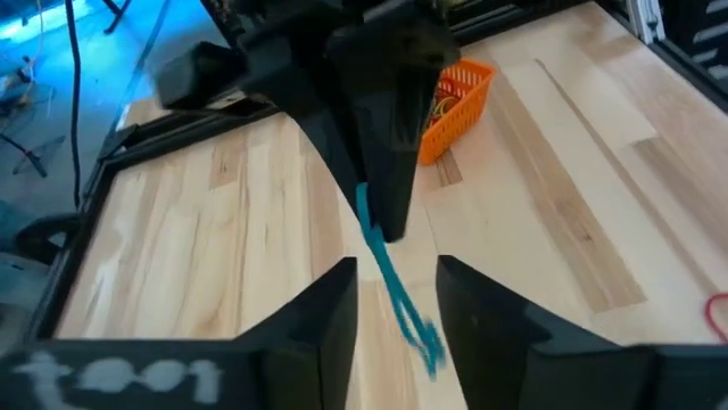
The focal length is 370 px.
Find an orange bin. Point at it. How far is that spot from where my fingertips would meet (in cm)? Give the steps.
Where the fingertips would meet: at (400, 273), depth ≈ 11.0 cm
Orange bin: at (466, 75), depth ≈ 38.8 cm
Ahead = object depth − fingertip depth = 38.8 − 11.0 = 27.8 cm
Right of the fingertips ≈ 9.6 cm
Down from the fingertips ≈ -16.0 cm
Straight-line distance = √(ahead² + right² + down²) = √(27.8² + 9.6² + (-16.0)²) = 33.5 cm
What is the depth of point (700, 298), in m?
0.25
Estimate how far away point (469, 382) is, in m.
0.08
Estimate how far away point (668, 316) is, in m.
0.25
